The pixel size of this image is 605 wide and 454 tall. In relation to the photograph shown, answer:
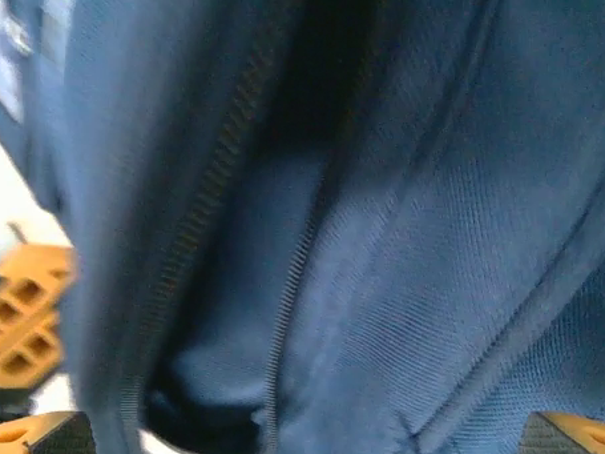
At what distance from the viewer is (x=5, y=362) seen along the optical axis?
0.23 meters

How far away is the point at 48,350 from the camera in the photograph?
0.768 feet

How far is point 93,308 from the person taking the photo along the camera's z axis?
12.2 cm

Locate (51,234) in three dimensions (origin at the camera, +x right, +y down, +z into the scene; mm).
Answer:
(-249, 8, 516)

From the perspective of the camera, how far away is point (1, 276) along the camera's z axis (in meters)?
0.22

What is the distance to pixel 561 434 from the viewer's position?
7.9 centimetres

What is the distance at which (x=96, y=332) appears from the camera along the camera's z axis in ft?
0.41

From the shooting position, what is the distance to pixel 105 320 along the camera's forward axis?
123 millimetres

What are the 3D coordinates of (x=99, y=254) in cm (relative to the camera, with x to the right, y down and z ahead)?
(-4.5, 0.6, 11.5)

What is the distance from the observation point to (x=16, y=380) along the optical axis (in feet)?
0.74
